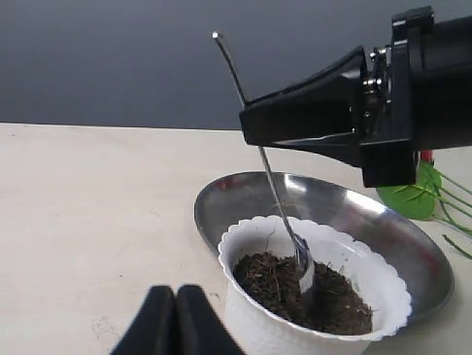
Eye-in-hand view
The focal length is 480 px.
Prompt: What's the offset between my fingertips and the pot seen at <296, 346>, per axis of my own frame?
1: left by 7.8 cm / up by 12.2 cm / forward by 14.7 cm
2: right by 7.8 cm / up by 12.2 cm / forward by 14.7 cm
3: left by 7.8 cm / down by 12.2 cm / forward by 14.7 cm
4: right by 7.8 cm / down by 12.2 cm / forward by 14.7 cm
Response: 4

